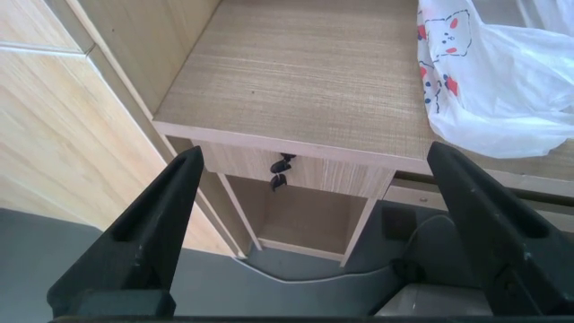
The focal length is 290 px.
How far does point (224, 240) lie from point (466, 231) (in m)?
0.751

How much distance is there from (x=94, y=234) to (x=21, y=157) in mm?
715

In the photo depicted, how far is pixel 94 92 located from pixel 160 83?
84 mm

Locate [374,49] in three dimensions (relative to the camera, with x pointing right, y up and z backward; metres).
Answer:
(0.134, 0.175, -0.435)

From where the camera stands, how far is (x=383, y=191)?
45.2 cm

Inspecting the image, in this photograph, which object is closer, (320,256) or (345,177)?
(345,177)

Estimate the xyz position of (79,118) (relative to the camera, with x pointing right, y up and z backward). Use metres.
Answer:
(-0.278, 0.064, -0.391)

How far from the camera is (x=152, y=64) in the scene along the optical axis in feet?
1.225

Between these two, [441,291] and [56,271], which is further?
[56,271]

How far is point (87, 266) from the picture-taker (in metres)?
0.073

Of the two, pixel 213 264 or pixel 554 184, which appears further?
pixel 213 264

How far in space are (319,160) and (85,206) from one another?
2.185 feet

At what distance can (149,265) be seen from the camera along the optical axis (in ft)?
0.266

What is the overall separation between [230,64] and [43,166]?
1.420 ft

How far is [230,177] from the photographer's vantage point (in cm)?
58.6

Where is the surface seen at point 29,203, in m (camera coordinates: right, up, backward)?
(-0.736, -0.106, -0.832)

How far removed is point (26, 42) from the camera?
28.8 cm

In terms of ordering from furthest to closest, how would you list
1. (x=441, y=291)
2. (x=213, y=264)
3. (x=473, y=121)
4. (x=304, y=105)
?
(x=213, y=264) → (x=441, y=291) → (x=304, y=105) → (x=473, y=121)

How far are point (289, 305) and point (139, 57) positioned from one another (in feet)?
2.745

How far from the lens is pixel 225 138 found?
0.386 m

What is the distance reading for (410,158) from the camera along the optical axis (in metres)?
0.339

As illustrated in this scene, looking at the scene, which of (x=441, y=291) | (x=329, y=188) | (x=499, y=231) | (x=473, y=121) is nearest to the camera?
(x=499, y=231)

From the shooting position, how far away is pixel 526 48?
0.773ft
